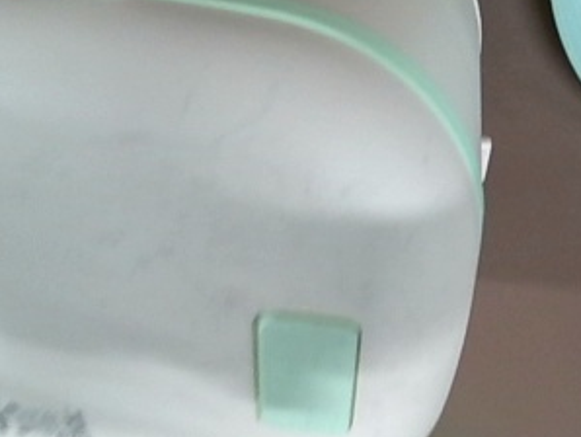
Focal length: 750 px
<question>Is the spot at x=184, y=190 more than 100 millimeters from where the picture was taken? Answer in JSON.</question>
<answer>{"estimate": true}</answer>
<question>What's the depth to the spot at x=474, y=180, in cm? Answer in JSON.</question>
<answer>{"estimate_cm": 18.4}</answer>
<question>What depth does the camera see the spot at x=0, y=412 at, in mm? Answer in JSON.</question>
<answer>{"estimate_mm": 231}</answer>
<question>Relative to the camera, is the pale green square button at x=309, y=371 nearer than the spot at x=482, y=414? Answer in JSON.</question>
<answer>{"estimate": true}</answer>
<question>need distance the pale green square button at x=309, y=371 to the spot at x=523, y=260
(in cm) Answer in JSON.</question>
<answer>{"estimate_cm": 22.5}</answer>
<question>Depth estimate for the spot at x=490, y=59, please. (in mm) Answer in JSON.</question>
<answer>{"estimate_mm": 321}</answer>
